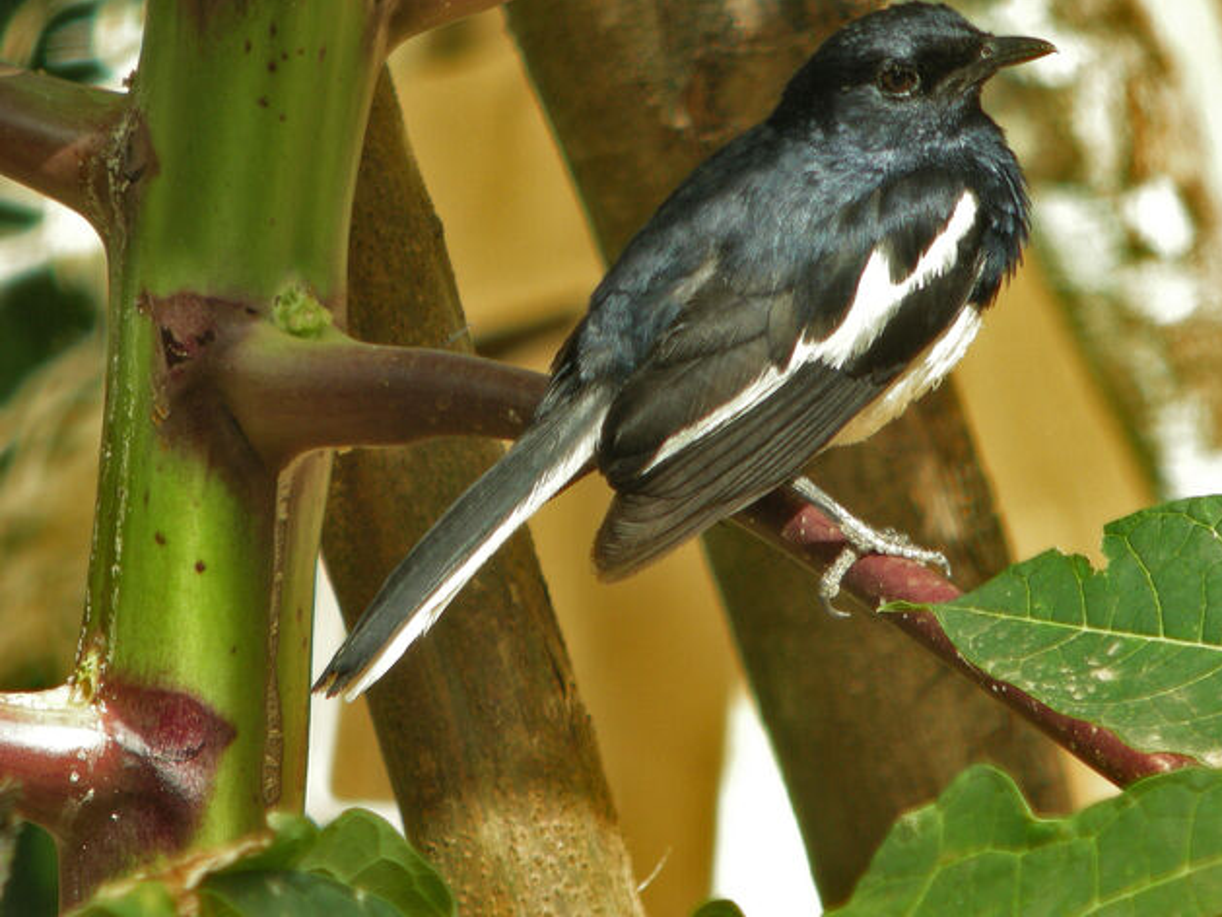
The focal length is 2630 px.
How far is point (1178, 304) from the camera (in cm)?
66.0
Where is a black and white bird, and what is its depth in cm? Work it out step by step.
Position in the image: (756, 317)
Edges: (354, 696), (1048, 43)
Size in pixels = √((1048 − 354)² + (696 − 43)²) = 953 px
Actual size ≈ 18.3 cm
Depth = focal length × actual size / size in pixels = 2630 × 18.3 / 953 = 50.5 cm
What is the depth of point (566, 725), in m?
0.416
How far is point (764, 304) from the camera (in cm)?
50.4
